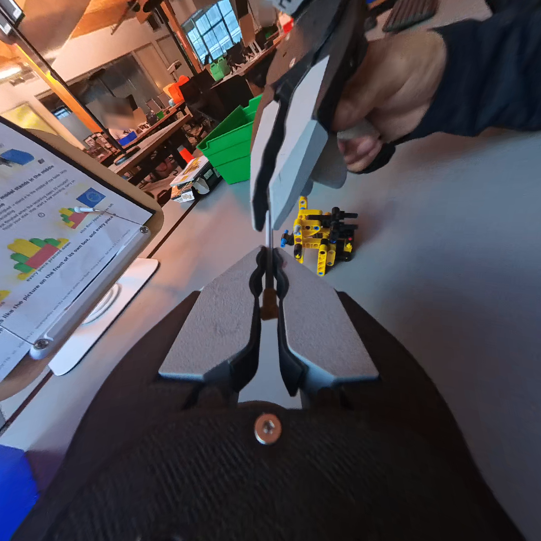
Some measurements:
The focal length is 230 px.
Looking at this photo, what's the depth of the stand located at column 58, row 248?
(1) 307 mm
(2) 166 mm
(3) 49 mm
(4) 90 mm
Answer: 1
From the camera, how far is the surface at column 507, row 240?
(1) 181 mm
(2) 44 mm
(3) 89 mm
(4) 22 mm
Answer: 1
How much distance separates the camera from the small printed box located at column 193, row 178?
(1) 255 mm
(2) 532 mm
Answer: 2
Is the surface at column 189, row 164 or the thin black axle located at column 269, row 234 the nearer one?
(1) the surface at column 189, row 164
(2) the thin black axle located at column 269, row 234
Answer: 2
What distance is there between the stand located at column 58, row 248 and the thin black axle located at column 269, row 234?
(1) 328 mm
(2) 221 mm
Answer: 1
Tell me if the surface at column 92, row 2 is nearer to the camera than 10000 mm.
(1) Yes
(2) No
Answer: 1
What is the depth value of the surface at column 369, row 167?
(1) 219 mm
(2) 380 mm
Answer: 1
